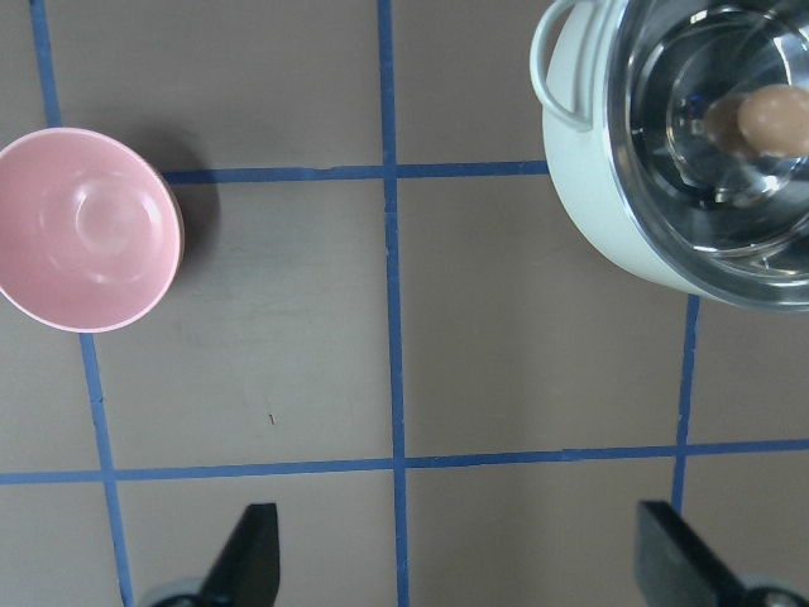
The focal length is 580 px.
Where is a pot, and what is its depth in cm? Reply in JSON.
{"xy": [645, 214], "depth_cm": 32.3}
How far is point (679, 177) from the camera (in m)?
0.405
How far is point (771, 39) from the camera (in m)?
0.385
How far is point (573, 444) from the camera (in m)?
0.489
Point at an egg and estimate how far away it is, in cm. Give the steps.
Pixel: (774, 116)
Opposite edges: (772, 85), (772, 156)
Apparent size = 156 - 85 = 71 px
Real size ≈ 4.4 cm
Depth = focal length × real size / apparent size = 580 × 4.4 / 71 = 35.9 cm
